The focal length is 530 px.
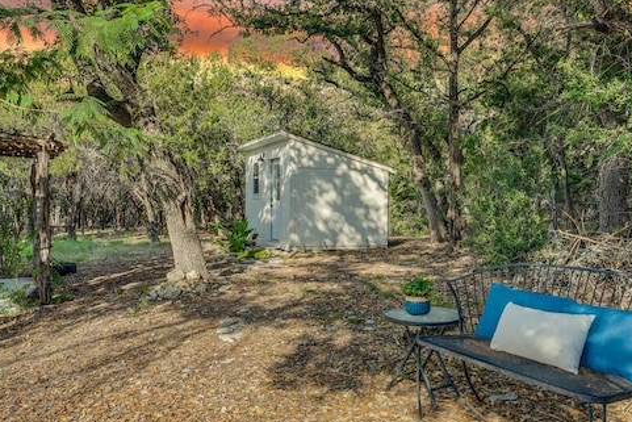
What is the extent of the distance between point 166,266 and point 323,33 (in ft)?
21.4

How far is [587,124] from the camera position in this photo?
306 inches

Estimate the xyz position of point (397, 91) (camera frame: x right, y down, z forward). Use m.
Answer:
(2.37, -3.51, 15.66)

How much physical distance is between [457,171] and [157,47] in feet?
26.1

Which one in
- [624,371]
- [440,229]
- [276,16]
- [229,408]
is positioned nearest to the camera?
[624,371]

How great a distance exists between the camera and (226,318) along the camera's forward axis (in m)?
6.39

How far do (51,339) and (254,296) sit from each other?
9.11 feet

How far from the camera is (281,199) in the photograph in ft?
44.9

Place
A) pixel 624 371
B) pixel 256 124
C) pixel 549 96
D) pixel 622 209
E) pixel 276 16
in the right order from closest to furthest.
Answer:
pixel 624 371 → pixel 622 209 → pixel 549 96 → pixel 276 16 → pixel 256 124

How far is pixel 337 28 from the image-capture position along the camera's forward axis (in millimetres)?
12344

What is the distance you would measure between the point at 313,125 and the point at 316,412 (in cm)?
1644

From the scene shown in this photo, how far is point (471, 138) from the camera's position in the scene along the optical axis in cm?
1279

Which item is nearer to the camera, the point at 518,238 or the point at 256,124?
the point at 518,238

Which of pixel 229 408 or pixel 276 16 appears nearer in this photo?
pixel 229 408

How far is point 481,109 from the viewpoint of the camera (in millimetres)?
14161

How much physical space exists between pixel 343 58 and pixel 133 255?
7580 mm

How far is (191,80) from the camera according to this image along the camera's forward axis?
16628mm

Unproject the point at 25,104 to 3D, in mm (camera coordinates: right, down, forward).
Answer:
(-2901, -1063, 5120)

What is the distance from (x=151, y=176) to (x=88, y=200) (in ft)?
42.3

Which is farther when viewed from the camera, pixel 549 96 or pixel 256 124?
pixel 256 124

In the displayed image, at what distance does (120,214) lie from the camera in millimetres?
22234

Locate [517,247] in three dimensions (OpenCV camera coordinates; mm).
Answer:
(2626, 481, 7118)

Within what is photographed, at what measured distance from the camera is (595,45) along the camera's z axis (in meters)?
7.39
